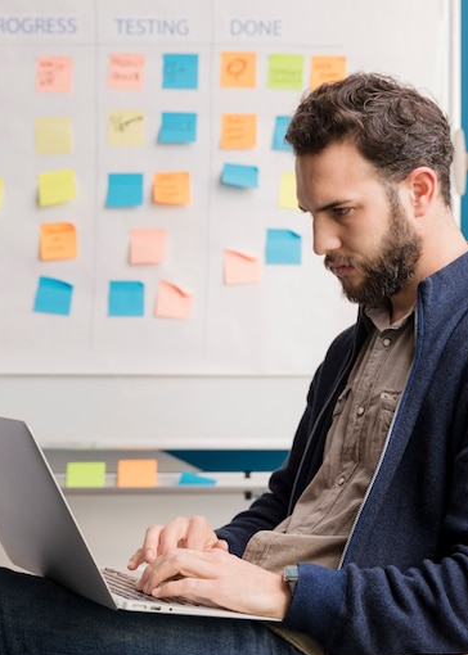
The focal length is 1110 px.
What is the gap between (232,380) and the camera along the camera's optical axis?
2.31 meters

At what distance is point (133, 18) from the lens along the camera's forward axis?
2.31m

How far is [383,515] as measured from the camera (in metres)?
1.25

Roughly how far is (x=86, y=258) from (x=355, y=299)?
96 centimetres

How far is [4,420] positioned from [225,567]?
0.95 ft

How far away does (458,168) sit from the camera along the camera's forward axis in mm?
2205

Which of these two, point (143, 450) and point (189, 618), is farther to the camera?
point (143, 450)

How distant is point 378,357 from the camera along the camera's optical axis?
4.81 ft

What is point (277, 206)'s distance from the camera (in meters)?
2.31

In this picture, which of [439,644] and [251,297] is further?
[251,297]

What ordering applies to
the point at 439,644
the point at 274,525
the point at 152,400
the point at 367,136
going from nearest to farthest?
the point at 439,644 < the point at 367,136 < the point at 274,525 < the point at 152,400

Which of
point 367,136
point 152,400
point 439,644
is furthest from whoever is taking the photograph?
point 152,400

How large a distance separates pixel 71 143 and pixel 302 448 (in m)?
0.95

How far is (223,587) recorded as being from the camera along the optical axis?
3.87 ft

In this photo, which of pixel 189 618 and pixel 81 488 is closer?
pixel 189 618

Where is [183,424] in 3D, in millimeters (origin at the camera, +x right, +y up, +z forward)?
(-106, -202, 2307)

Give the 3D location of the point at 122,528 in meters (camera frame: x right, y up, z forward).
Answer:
(-0.25, -0.45, 2.46)

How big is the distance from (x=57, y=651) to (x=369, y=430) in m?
0.46

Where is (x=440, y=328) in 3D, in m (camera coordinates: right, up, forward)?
(0.24, 0.00, 1.29)

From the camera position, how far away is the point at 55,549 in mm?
1204

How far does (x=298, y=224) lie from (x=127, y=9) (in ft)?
1.87

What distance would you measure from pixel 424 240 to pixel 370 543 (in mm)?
403

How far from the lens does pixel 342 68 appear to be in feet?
7.63
